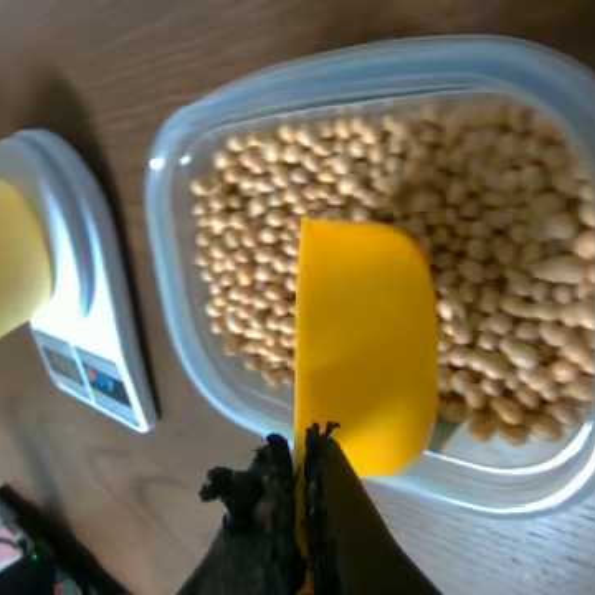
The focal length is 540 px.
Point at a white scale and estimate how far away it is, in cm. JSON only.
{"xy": [83, 324], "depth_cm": 38.9}
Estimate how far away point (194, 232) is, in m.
0.207
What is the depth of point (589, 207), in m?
0.123
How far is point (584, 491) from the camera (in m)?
0.117
